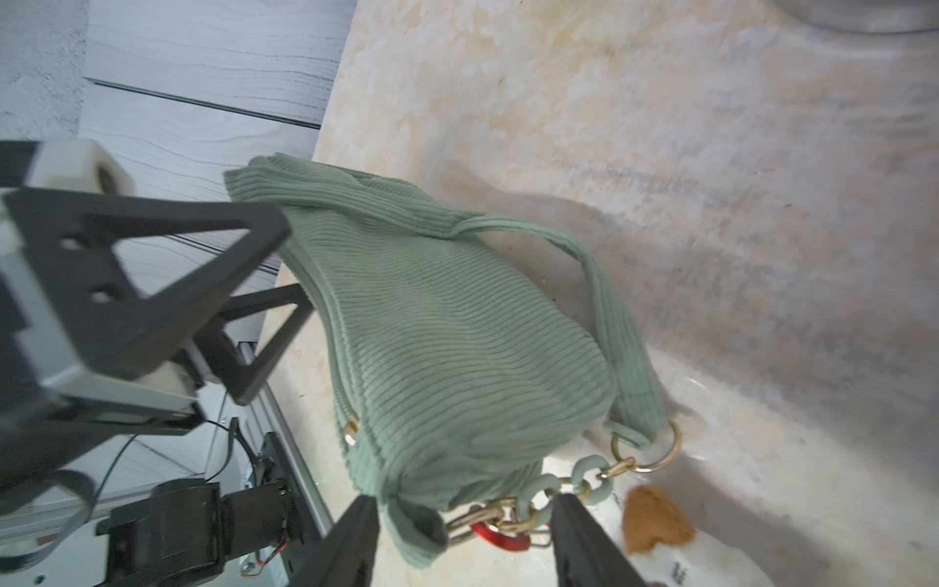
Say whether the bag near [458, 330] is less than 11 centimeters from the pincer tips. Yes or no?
Yes

